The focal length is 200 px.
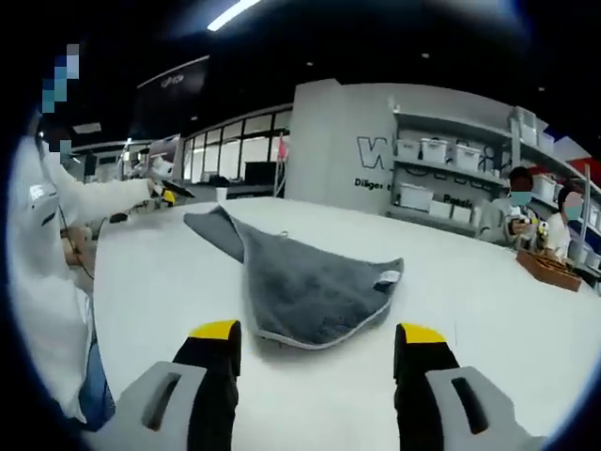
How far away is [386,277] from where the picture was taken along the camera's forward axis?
0.312 metres

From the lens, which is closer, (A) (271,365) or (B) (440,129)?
(A) (271,365)

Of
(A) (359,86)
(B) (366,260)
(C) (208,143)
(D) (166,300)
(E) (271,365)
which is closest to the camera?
(E) (271,365)

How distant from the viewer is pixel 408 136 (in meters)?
2.210

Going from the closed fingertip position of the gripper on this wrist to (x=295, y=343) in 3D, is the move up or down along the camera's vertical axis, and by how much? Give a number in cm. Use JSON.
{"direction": "down", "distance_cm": 4.8}

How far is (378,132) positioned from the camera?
2.440 meters

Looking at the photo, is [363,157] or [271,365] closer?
[271,365]

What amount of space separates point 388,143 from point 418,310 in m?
2.708

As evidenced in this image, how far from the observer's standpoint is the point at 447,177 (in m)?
2.081

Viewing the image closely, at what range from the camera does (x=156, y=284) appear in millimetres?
253

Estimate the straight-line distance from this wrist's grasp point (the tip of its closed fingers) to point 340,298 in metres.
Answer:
0.145

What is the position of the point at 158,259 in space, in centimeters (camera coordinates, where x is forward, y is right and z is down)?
(33.4, -33.1, 5.6)

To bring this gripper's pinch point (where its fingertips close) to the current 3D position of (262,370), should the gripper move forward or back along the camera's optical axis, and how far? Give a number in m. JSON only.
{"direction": "forward", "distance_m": 0.029}

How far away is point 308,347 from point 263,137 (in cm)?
465.2

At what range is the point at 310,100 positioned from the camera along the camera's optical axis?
2.697m

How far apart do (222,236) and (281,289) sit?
0.978 ft

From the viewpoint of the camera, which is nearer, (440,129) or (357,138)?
(440,129)

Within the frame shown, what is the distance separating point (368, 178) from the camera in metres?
2.673

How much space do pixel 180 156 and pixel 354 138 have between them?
22.084 feet

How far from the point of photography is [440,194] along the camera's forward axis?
7.182ft

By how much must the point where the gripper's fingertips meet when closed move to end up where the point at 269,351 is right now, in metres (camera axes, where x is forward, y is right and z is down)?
(0.054, -0.056, 0.070)

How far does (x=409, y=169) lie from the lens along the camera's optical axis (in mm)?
2339

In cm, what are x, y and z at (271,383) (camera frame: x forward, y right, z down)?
(14.3, -3.7, 13.9)

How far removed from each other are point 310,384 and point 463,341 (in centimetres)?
21.6

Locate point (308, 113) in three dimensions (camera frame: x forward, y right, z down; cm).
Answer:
(277.0, -4.6, -193.8)

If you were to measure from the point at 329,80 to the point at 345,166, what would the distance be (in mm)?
1517

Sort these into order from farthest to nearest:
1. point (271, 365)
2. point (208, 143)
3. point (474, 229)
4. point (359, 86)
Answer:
point (208, 143), point (359, 86), point (474, 229), point (271, 365)
